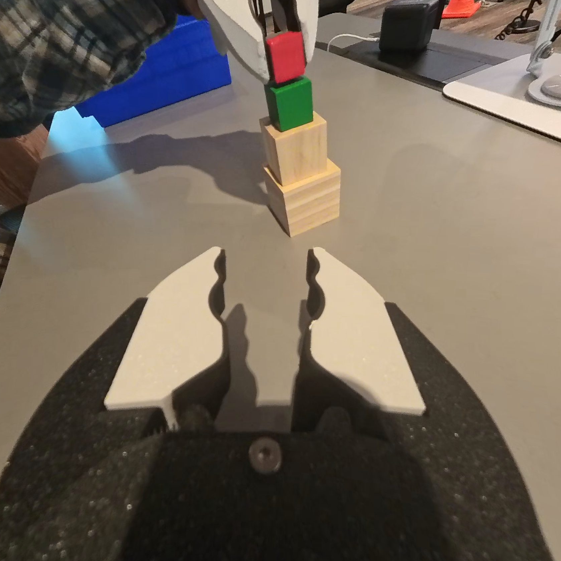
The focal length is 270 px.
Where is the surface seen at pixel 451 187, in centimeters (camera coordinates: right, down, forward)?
(15.7, -8.7, 25.5)

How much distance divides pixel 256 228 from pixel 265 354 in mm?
127

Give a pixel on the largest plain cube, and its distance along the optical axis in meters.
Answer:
(304,199), 0.221 meters

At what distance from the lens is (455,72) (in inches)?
15.20

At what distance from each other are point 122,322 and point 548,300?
243 millimetres

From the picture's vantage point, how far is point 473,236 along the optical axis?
0.220 m

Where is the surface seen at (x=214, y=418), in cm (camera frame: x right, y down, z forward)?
(-4.1, 8.4, 16.6)

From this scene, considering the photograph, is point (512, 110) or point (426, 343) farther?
point (512, 110)

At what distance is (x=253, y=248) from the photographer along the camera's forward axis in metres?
0.247

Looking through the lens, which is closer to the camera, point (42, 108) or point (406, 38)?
point (42, 108)

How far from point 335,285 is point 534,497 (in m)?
0.139

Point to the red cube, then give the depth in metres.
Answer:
(285, 57), 0.157 metres

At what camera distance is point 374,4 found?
3433 mm

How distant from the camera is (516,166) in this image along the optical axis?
25.8 cm

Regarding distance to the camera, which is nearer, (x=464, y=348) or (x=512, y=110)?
(x=464, y=348)

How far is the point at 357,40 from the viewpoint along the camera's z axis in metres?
0.535

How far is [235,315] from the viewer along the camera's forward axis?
209mm

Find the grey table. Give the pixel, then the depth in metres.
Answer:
[449, 227], 0.229 metres

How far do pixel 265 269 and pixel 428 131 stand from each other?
258 millimetres

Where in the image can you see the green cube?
(290,102)

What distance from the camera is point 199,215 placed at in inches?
11.30
